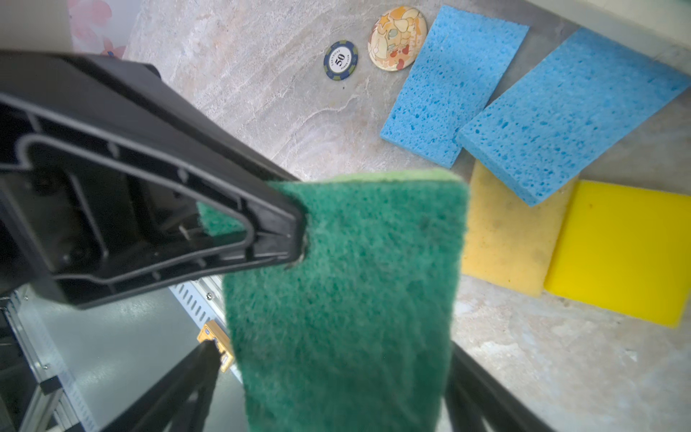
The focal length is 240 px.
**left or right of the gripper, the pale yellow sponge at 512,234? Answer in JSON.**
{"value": "right"}

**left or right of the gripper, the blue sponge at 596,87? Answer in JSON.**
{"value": "right"}

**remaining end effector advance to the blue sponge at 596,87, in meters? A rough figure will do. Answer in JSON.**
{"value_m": 0.13}

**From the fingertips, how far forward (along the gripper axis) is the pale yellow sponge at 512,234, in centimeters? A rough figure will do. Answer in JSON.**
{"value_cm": 11}

